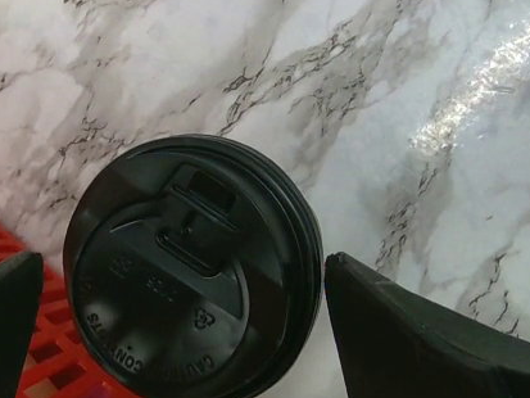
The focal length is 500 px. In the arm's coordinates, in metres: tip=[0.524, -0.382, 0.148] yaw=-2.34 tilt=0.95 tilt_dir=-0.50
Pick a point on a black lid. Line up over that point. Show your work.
Black lid: pixel (193, 248)
Going straight down, the gripper lands at: (182, 259)
Error right in the image: about 0.007 m
Error up in the image: about 0.004 m
Image right, in the arm's axes = (cos(yaw), sin(yaw)) = (cos(-2.34), sin(-2.34)) = (-0.696, -0.718)
Image up, in the arm's axes = (-sin(yaw), cos(yaw)) = (0.718, -0.696)
Move = error right * image right + error up * image up = 0.007 * (-0.696, -0.718) + 0.004 * (0.718, -0.696) = (-0.002, -0.008) m
New position = tip + move = (0.524, -0.382) + (-0.002, -0.008) = (0.522, -0.390) m
Length of the move = sqrt((-0.002)^2 + (-0.008)^2) = 0.008 m
Lined up already (within 0.02 m)? 0.008 < 0.02, so yes
